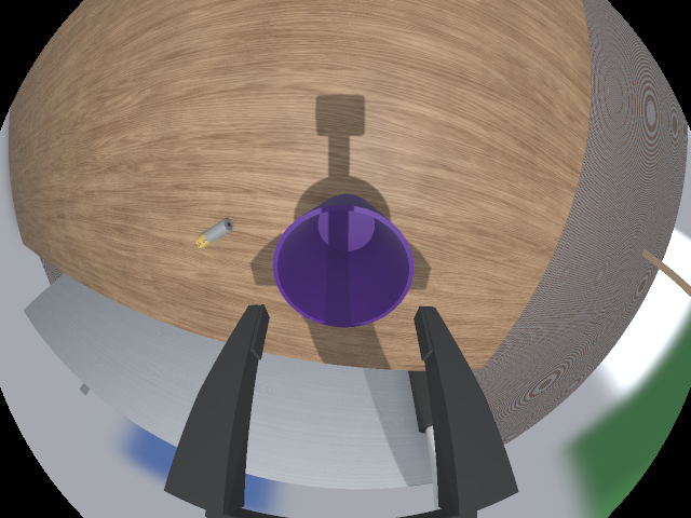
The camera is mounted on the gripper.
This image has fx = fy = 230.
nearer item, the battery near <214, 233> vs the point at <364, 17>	point at <364, 17>
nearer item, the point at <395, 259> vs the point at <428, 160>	point at <395, 259>
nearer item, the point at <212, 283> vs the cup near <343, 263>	cup near <343, 263>
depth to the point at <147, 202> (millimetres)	210
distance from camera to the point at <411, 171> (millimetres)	196
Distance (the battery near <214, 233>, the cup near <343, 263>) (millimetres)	141
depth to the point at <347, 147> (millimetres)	188
